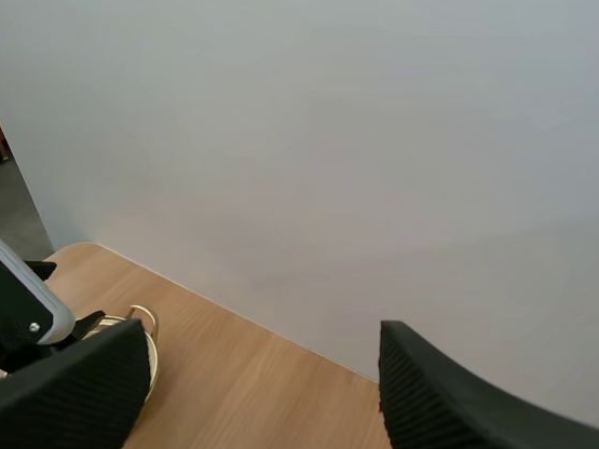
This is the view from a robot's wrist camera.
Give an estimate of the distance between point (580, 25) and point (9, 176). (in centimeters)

245.7

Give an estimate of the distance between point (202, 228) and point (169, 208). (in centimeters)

5.8

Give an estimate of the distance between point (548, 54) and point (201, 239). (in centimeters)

48.0

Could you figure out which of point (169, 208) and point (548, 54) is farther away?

point (169, 208)

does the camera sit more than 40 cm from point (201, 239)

yes

